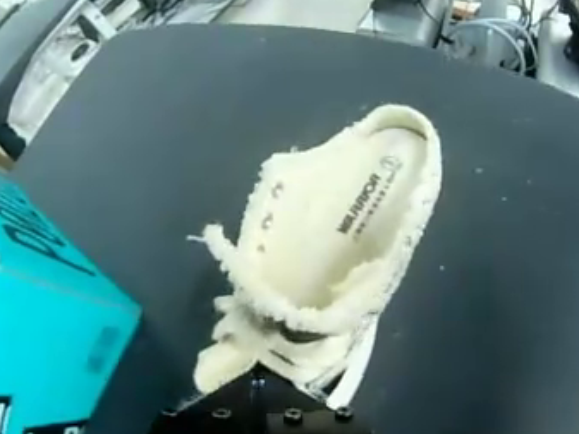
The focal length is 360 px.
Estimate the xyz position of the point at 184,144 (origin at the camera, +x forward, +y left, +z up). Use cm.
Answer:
(37.2, 11.0, 7.9)

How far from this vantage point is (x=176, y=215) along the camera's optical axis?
336 mm

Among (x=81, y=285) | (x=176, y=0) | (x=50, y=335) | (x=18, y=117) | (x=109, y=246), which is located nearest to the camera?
(x=50, y=335)

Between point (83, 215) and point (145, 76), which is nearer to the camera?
point (83, 215)

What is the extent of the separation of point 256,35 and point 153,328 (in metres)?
0.36

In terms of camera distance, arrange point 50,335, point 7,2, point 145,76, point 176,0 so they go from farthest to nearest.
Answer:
1. point 7,2
2. point 176,0
3. point 145,76
4. point 50,335

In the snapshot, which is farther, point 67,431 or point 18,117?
point 18,117

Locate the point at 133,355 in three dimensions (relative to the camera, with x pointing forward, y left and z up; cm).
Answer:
(28.6, 13.9, -12.3)

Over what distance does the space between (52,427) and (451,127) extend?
1.447ft

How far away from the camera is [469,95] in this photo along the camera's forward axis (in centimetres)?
29.9

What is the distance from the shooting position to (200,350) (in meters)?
0.27

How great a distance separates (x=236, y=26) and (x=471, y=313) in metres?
0.44

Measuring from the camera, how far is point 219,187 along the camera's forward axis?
33.4cm

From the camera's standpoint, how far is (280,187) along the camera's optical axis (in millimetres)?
205

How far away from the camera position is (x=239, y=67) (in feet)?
1.32

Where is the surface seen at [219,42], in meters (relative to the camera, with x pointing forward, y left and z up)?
(0.440, 0.089, 0.236)

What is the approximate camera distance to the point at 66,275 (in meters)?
0.24

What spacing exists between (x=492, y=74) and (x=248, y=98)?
256 mm

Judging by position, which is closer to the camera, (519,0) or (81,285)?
(81,285)

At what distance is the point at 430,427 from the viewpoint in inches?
7.97

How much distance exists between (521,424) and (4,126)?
4.553 ft

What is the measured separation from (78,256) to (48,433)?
0.593 feet

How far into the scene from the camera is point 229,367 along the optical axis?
0.18m
